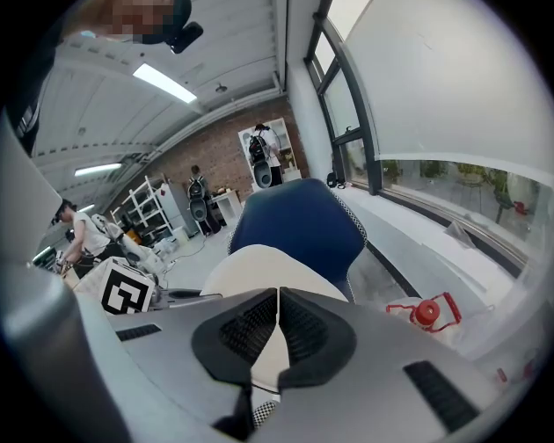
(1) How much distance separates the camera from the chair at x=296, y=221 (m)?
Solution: 0.423 m.
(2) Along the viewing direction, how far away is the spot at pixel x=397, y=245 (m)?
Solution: 0.735 m.
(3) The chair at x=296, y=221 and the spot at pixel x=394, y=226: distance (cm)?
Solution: 80.8 cm.
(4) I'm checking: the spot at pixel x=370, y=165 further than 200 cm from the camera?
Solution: No.
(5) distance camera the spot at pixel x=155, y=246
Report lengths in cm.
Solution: 261.7 cm.
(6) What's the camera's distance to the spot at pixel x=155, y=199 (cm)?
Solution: 299.5 cm.
